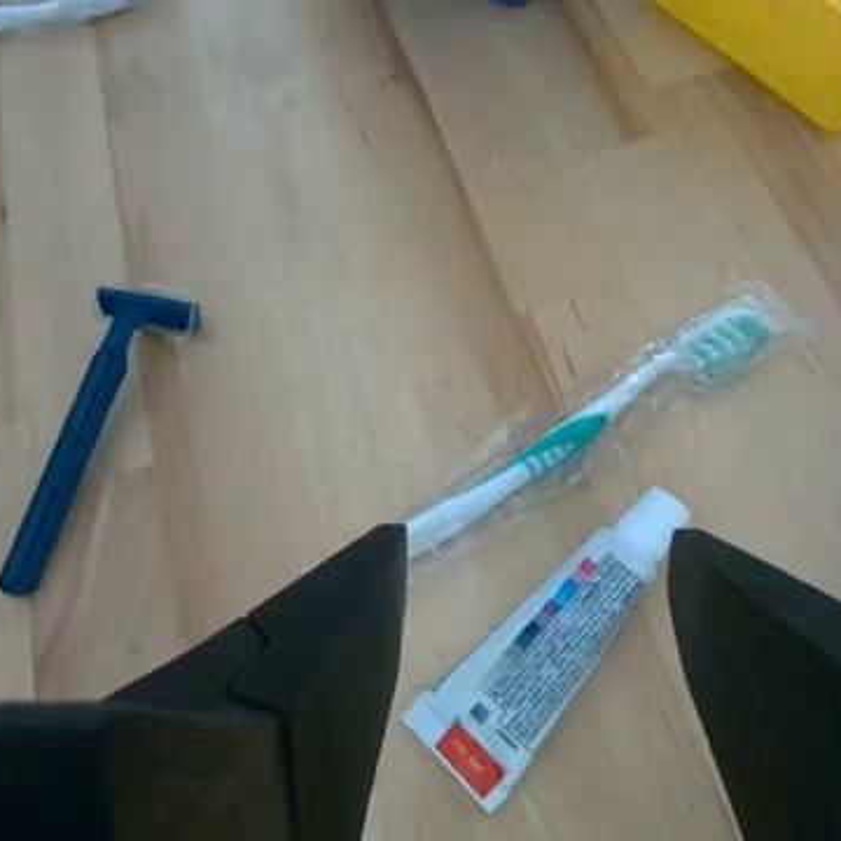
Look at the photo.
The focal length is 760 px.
Work out how far left or right the wrapped green-and-white toothbrush at column 594, row 421 is from the claw. I need it in cm. Roughly is fine. Write numbers in words. Three centimetres right
Looking down the gripper's axis, how far ahead of the tips is the wrapped green-and-white toothbrush at column 594, row 421, in cm? Roughly is fine. Write numbers in words. Fourteen centimetres
